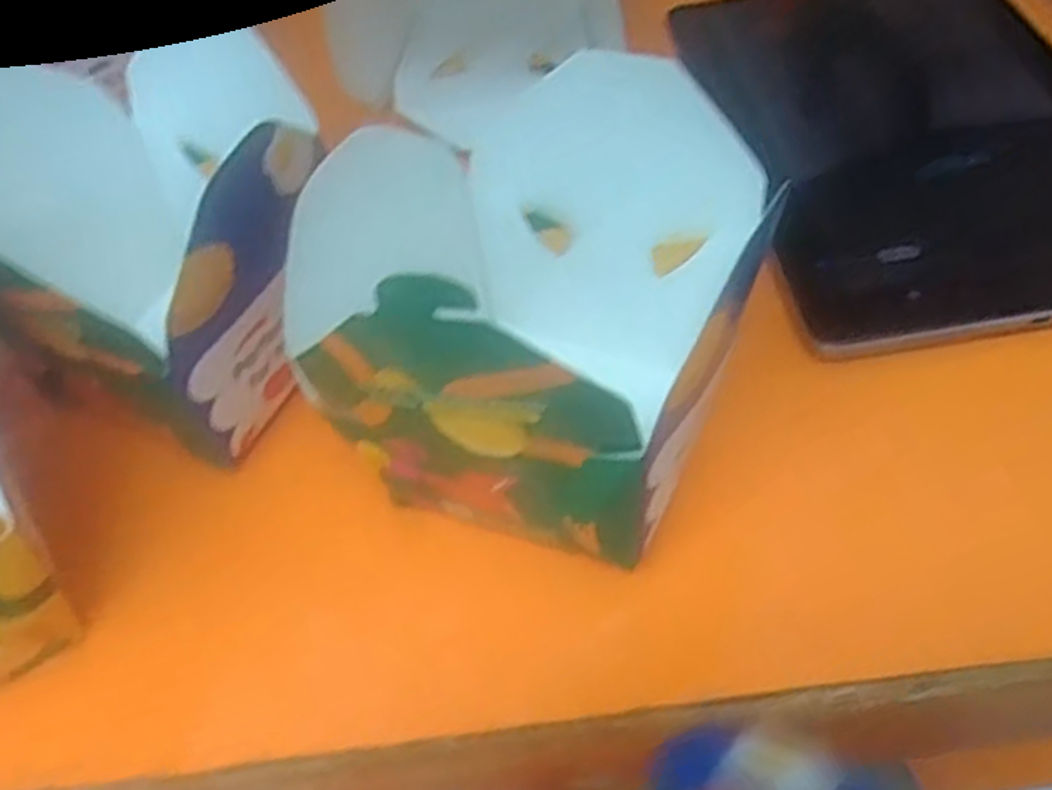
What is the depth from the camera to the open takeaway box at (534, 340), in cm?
30.1
